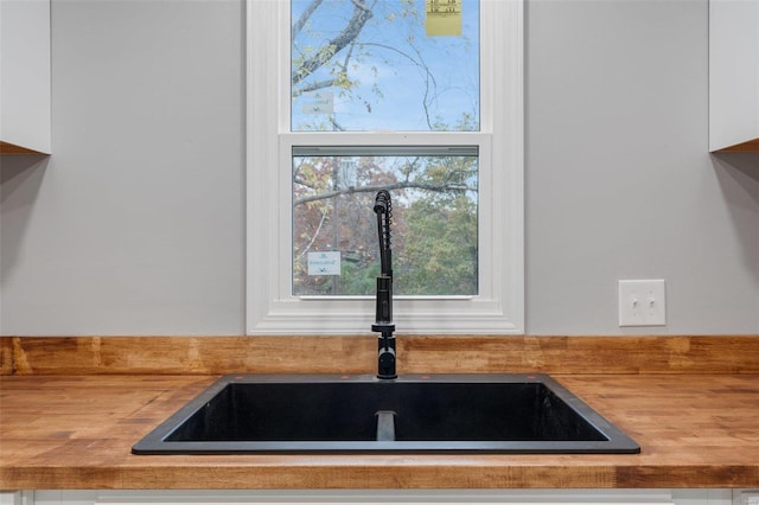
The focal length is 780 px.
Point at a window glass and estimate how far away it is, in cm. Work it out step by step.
Location: (414, 219)
Endpoints: (293, 219), (476, 219)
Size in the image = 476 − 293 = 183 px
Physical size ≈ 42.2 cm
Distance from the camera = focal length × physical size ÷ size in the image = 780 × 42.2 ÷ 183 = 179.9 cm
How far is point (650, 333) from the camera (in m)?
1.768
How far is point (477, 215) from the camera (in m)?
1.806
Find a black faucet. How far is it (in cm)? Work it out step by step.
Location: (383, 289)
Endpoints: (383, 190), (386, 377)
Size in the image = √((386 − 383)² + (377 − 190)²) = 187 px
Physical size ≈ 39.7 cm
Distance from the camera = focal length × physical size ÷ size in the image = 780 × 39.7 ÷ 187 = 165.6 cm
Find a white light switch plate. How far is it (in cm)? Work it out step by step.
Location: (642, 302)
Endpoints: (619, 300), (665, 305)
Size in the image = √((665 − 619)² + (305 − 300)²) = 46 px
Physical size ≈ 10.5 cm
Distance from the camera = focal length × physical size ÷ size in the image = 780 × 10.5 ÷ 46 = 178.0 cm
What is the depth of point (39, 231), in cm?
178.3
